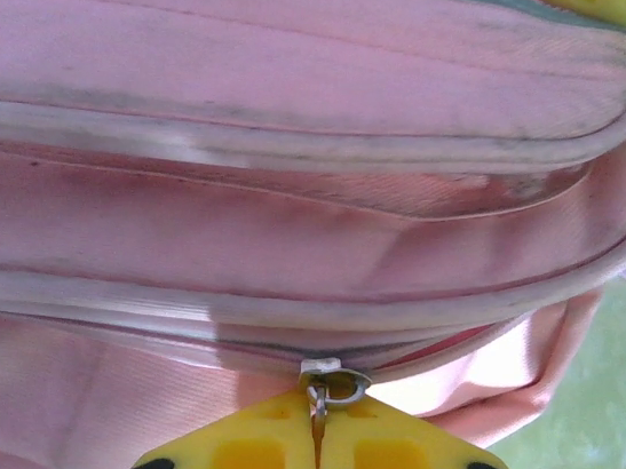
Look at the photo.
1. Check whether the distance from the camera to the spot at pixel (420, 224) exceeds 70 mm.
Yes.
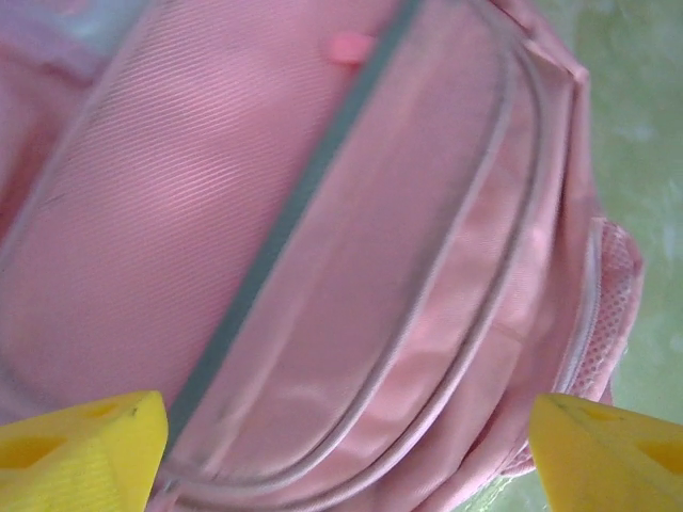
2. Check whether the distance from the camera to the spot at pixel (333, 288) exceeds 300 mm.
No.
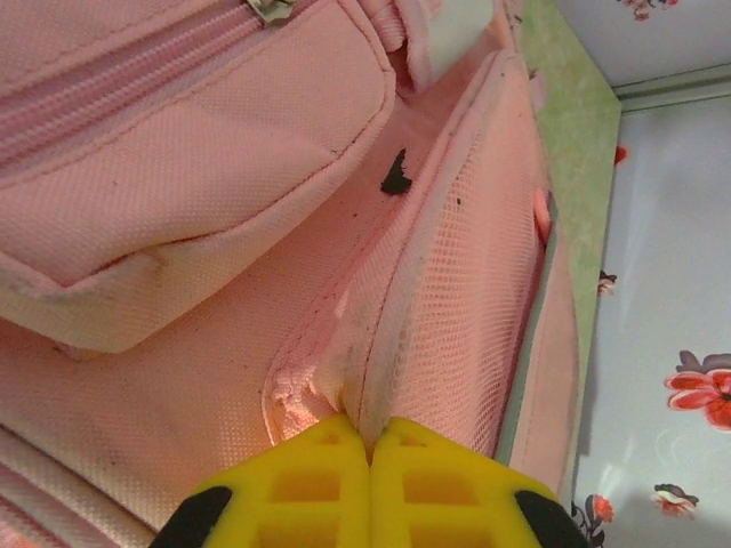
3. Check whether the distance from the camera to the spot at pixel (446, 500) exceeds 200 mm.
No.
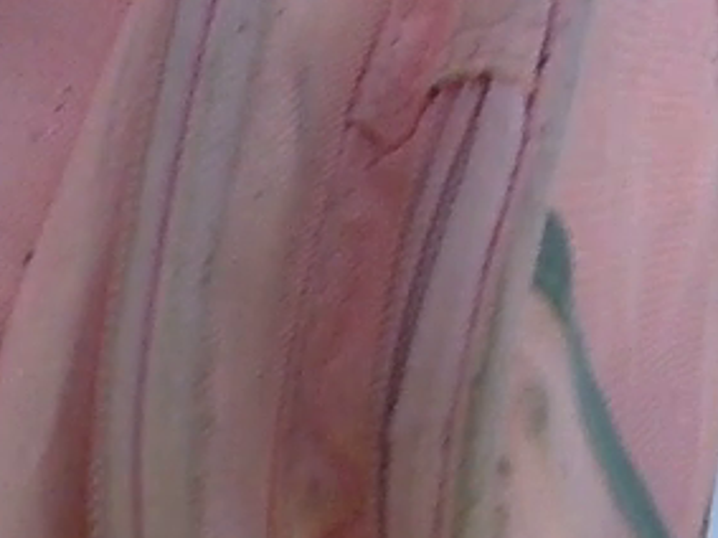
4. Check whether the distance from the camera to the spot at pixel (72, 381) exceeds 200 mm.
No.
